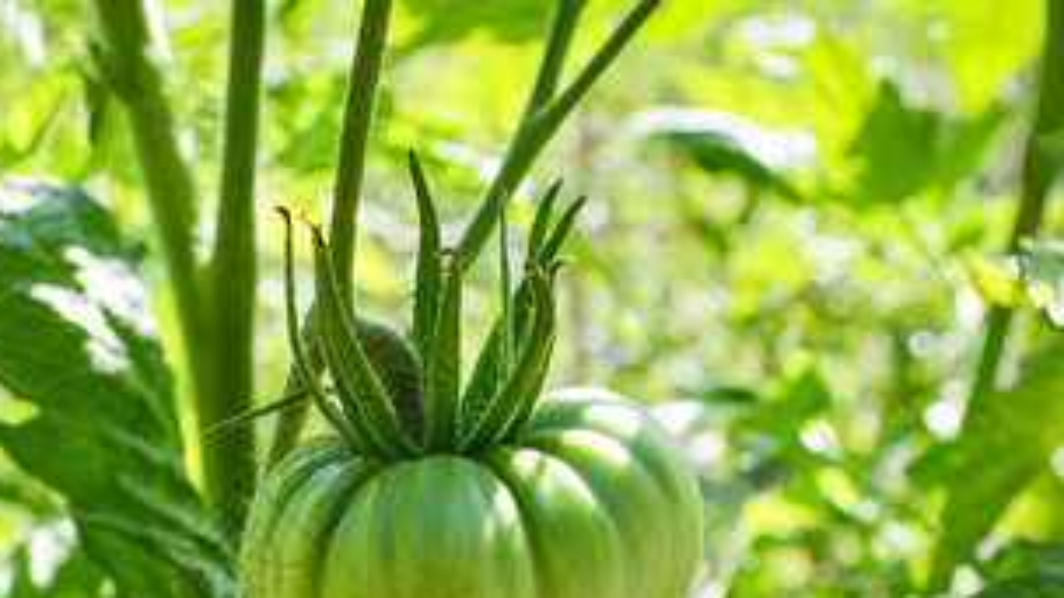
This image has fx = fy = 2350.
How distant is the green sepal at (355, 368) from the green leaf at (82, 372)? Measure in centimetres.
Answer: Roughly 11.4 cm in a straight line.
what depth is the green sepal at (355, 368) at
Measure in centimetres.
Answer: Maybe 34.8 cm.
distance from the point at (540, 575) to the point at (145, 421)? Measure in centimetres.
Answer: ~13.5 cm
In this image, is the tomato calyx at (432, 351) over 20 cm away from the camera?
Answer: yes
